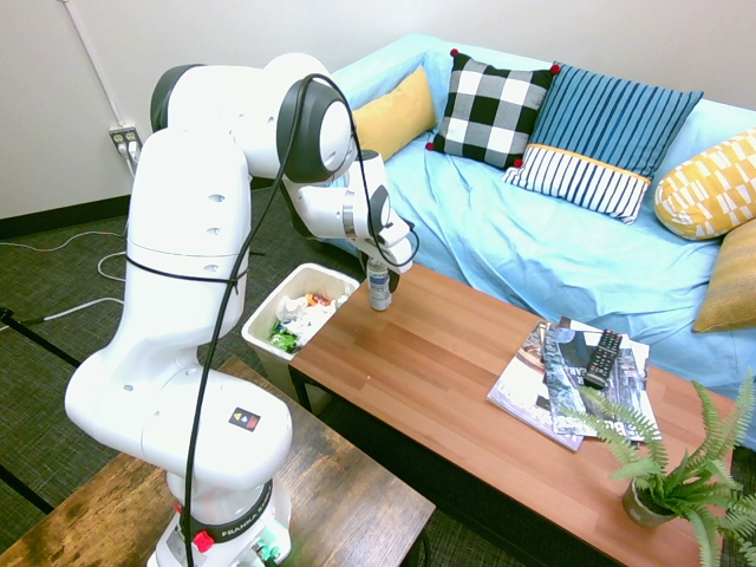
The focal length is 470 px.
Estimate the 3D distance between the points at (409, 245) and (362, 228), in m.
0.161
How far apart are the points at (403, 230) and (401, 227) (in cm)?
0.9
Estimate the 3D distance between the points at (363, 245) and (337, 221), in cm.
21.7
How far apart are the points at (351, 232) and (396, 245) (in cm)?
13.5
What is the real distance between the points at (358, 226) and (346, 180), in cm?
11.5
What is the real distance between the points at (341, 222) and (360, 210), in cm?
4.2
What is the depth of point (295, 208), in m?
0.825
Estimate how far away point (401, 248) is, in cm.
97.7
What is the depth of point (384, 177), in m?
0.925
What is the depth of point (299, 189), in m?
0.744
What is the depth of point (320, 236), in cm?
89.6
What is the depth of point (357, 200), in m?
0.849
